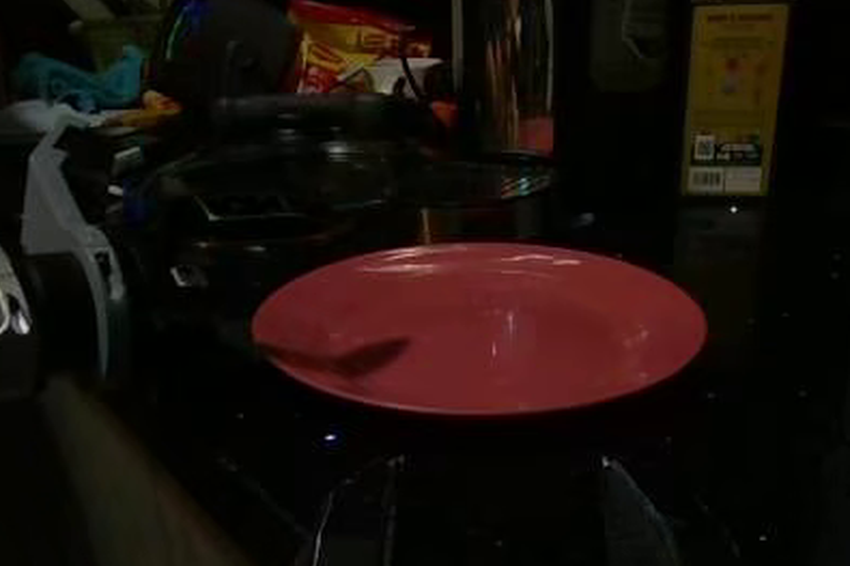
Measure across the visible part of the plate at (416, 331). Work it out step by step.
True size ≈ 21.0 cm
Opposite edges: (250, 331), (706, 331)
Size in the image = 706 - 250 = 456 px
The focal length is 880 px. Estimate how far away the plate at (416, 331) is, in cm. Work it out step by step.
Distance = focal length × true size / size in the image = 880 × 21.0 / 456 = 40.5 cm
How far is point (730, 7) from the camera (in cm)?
61.2
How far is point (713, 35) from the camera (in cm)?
62.0
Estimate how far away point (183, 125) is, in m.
0.95
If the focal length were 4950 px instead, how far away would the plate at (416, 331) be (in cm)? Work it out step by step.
Distance = focal length × true size / size in the image = 4950 × 21.0 / 456 = 228.0 cm
